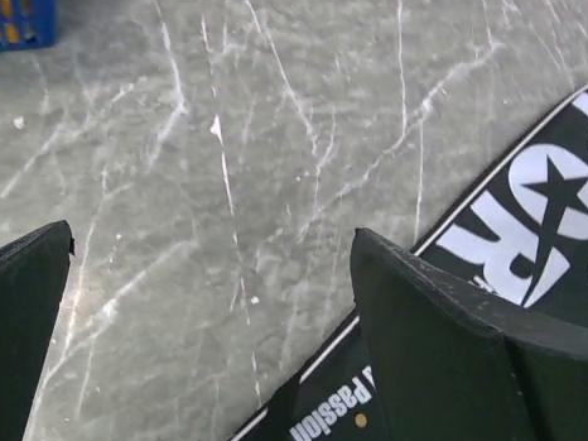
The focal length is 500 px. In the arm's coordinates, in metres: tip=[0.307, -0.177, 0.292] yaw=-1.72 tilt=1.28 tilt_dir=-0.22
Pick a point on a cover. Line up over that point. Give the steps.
Cover: pixel (534, 239)
Where the gripper would land: (145, 324)
Offset right in the image ≈ 0.356 m
Offset up in the image ≈ 0.085 m
Image right, in the arm's axes = (cos(yaw), sin(yaw)) = (cos(-1.72), sin(-1.72)) = (-0.149, -0.989)
Image up, in the arm's axes = (-sin(yaw), cos(yaw)) = (0.989, -0.149)
Move = offset right × image right + offset up × image up = 0.356 × (-0.149, -0.989) + 0.085 × (0.989, -0.149) = (0.031, -0.365) m
New position = tip + move = (0.307, -0.177) + (0.031, -0.365) = (0.338, -0.542) m
Length of the move = √(0.031² + (-0.365)²) = 0.366 m
Lined up already (within 0.02 m)? 0.366 ≥ 0.02, so no
